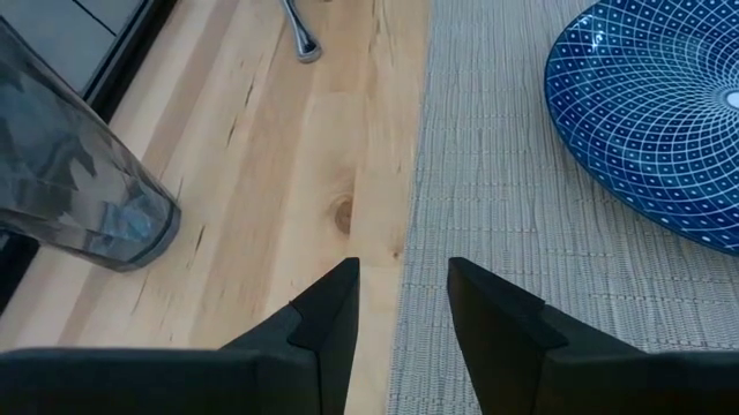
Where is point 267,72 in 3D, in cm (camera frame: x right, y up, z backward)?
(-9.1, 12.0, -32.1)

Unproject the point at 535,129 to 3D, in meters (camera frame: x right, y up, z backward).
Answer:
(0.106, 0.053, -0.243)

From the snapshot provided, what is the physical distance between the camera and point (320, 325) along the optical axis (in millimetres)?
65

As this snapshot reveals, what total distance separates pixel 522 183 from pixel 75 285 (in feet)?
0.962

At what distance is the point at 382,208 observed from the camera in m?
0.233

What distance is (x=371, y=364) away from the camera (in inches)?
7.38

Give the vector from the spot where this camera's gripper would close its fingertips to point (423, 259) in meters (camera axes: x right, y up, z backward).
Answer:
(0.018, -0.008, -0.101)

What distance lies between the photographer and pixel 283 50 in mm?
333

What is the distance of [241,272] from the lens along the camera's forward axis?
22.7 cm

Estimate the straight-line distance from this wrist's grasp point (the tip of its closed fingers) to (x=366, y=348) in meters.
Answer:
0.098

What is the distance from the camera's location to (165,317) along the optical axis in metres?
0.220

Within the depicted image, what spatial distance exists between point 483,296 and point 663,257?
0.537 feet

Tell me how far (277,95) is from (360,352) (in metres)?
0.213

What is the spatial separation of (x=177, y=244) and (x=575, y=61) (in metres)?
0.288

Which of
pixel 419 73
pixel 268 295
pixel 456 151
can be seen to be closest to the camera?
pixel 268 295

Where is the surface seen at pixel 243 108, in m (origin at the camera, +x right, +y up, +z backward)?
(-0.105, 0.083, -0.302)

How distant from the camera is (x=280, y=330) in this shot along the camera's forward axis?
6.3 cm

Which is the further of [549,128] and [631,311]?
[549,128]

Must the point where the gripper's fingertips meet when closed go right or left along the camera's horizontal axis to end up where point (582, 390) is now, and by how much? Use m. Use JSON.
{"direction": "right", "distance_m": 0.019}

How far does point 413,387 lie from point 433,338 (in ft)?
0.083

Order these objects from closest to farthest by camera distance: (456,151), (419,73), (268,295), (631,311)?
(631,311), (268,295), (456,151), (419,73)

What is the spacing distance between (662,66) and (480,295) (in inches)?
9.83

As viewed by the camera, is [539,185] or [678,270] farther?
[539,185]

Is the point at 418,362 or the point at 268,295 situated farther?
the point at 268,295

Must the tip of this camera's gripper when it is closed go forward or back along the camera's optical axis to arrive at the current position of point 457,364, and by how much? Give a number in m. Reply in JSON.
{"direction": "forward", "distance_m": 0.071}

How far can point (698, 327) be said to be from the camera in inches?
6.72

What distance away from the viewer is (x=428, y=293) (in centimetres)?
20.1
